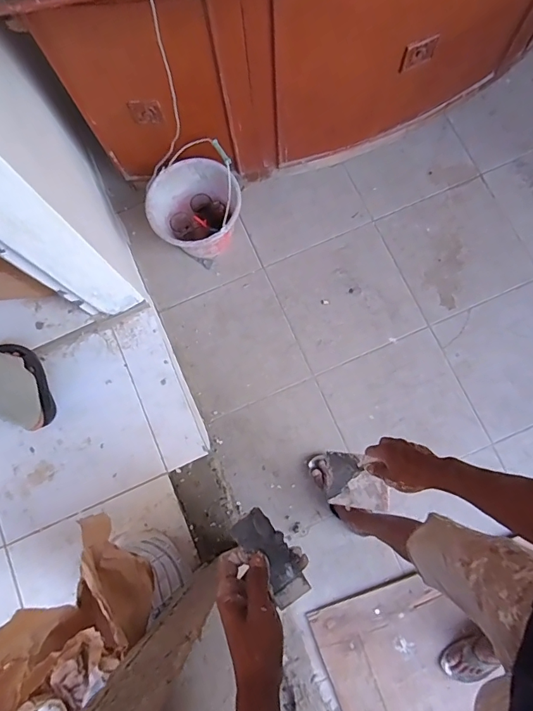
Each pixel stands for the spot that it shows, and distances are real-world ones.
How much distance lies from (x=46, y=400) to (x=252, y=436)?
61.8 centimetres

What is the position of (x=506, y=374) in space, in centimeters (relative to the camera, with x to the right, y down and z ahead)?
(73.6, 5.7, 133.0)

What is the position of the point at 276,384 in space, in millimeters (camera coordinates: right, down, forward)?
(33, 93, 1369)

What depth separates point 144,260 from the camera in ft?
4.745

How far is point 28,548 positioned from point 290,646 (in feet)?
2.591

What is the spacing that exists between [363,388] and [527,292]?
60.6 cm

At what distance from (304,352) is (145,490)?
620 mm

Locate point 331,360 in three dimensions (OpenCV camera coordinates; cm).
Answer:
(20.2, 1.7, 134.9)

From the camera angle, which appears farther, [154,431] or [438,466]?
[154,431]

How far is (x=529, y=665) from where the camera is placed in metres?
0.474

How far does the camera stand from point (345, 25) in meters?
1.155

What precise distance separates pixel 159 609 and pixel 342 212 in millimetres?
1228

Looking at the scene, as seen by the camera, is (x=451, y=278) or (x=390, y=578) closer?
(x=390, y=578)

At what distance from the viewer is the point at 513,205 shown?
4.626ft

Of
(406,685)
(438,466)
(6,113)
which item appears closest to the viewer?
(438,466)

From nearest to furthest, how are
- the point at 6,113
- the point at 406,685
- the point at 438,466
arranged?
the point at 438,466, the point at 6,113, the point at 406,685

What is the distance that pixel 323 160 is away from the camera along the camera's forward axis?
1441 mm

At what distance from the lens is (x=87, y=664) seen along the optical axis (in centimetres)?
70.9

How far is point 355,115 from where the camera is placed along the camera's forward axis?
1.333 meters

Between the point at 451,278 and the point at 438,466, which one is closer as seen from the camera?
the point at 438,466

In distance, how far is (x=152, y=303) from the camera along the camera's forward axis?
138.5 cm

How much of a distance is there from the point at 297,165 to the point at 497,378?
3.074 ft

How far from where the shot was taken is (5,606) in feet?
3.870
